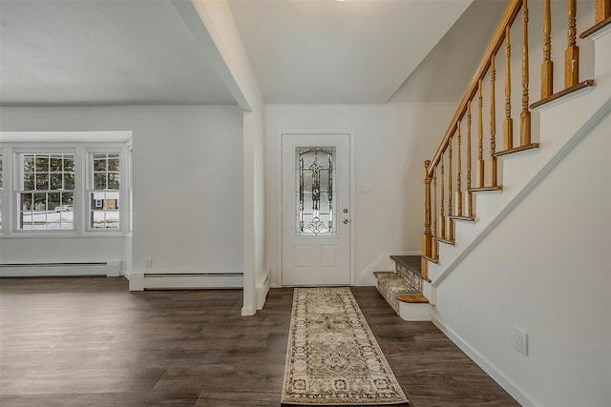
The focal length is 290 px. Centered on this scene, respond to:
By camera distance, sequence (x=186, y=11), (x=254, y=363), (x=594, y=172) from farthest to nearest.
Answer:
1. (x=254, y=363)
2. (x=186, y=11)
3. (x=594, y=172)

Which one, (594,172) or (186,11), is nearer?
(594,172)

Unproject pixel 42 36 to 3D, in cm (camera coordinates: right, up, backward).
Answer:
(-212, 135, -237)

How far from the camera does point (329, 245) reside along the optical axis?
392 centimetres

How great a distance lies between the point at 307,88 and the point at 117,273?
12.9ft

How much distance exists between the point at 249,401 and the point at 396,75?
312cm

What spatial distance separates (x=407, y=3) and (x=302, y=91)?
161 cm

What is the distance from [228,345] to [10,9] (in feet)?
9.45

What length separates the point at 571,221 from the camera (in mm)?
1341

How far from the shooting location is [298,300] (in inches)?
131

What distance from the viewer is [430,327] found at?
264 cm

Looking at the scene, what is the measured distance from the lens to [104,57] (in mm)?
2730

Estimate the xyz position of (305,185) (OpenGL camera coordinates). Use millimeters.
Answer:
(6, 242, -3922)

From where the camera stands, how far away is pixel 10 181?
4.66 meters

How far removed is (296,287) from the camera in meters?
3.86

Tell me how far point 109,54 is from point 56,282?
3.39 meters

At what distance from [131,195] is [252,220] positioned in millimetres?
2315

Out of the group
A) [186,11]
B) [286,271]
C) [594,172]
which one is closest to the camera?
[594,172]

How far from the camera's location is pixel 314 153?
391 cm

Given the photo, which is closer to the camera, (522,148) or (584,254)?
(584,254)

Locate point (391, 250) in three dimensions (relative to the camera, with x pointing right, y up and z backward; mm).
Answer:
(1154, -625, -3926)

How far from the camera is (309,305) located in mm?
3188

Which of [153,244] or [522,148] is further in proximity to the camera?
[153,244]
